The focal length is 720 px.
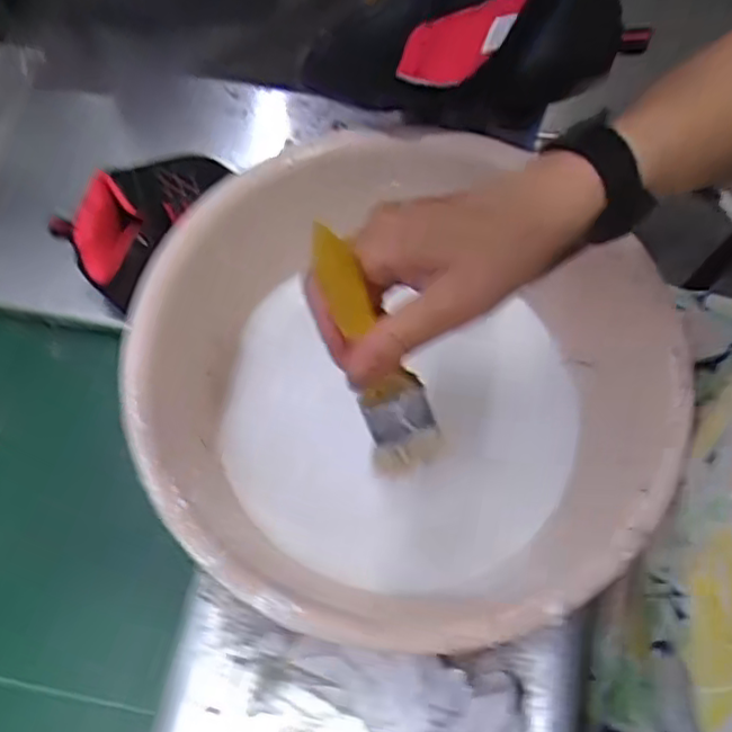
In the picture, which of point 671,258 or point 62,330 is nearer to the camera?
point 62,330

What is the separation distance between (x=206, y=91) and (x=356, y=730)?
0.516m

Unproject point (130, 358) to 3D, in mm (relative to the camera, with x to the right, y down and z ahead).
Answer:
(-129, -4, 391)

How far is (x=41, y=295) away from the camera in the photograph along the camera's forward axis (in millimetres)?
549

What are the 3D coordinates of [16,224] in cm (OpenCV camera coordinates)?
(-26.9, -10.9, 55.3)

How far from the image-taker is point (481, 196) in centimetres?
34.2

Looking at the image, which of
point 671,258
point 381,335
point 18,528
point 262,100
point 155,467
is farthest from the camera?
point 671,258

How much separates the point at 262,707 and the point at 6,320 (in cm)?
34.5

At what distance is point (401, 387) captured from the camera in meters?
0.371

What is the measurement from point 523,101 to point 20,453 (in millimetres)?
438

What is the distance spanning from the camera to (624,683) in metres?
0.481

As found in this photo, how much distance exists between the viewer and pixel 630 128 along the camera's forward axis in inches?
13.51

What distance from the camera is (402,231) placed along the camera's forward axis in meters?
0.333

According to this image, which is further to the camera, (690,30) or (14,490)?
(14,490)

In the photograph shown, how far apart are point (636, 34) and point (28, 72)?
49.1 cm

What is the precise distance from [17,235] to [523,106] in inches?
15.25

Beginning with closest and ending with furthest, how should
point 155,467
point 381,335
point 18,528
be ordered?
point 381,335 < point 155,467 < point 18,528

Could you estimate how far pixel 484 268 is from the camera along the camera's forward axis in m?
0.331

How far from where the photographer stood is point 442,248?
1.083 feet

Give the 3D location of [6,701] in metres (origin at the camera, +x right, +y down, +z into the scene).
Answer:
(-0.237, 0.221, 0.473)

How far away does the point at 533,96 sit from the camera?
1.565ft

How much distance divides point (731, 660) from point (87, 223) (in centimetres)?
46.9
